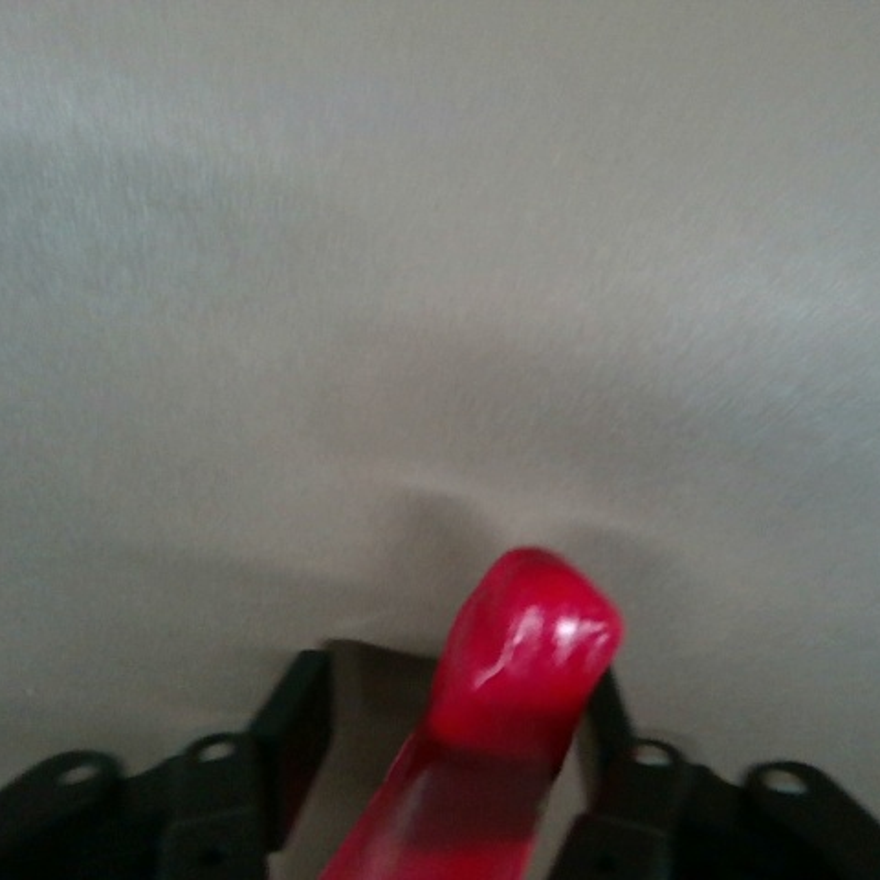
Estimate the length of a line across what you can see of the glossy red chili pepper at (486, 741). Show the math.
Actual size ≈ 2.7 cm
Edge pixels: (426, 710), (554, 777)
Size in pixels = √((554 - 426)² + (777 - 710)²) = 144 px
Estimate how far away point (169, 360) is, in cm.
14.0
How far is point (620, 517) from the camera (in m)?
0.153
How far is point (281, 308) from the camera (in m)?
0.140
